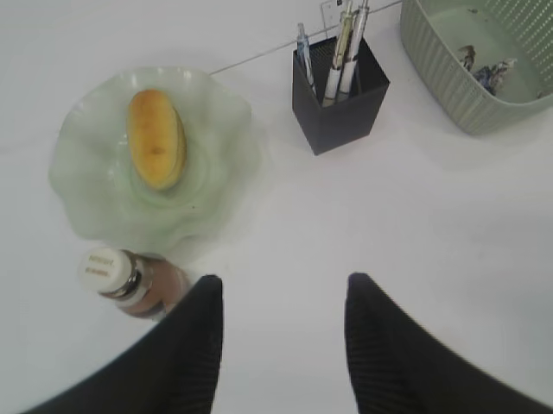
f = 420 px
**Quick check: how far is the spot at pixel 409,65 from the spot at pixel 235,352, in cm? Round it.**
40

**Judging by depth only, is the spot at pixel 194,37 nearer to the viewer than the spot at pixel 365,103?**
No.

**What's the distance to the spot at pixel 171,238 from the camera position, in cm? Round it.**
47

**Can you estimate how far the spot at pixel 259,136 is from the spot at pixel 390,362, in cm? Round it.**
44

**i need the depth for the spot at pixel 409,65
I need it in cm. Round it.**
54

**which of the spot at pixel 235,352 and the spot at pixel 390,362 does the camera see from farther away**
spot at pixel 235,352

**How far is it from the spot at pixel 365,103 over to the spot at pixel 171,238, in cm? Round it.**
25

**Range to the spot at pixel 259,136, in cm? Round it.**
51

